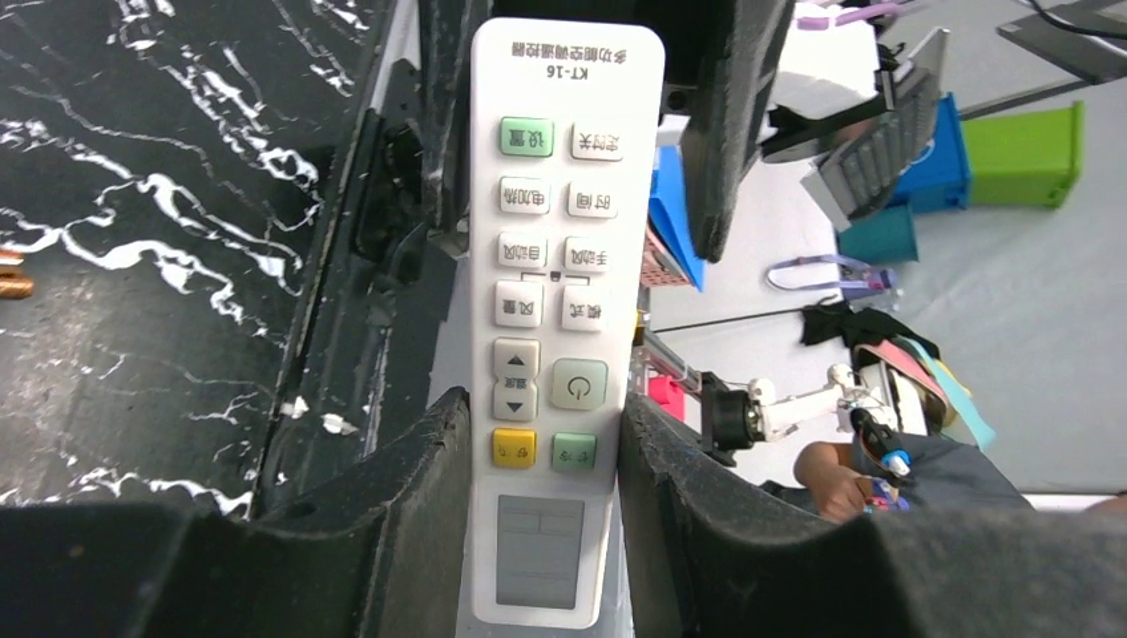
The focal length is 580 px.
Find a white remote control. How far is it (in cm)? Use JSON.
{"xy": [565, 76], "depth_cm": 10.2}
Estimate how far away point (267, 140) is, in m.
0.394
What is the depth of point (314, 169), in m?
0.424
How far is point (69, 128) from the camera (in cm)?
29.6
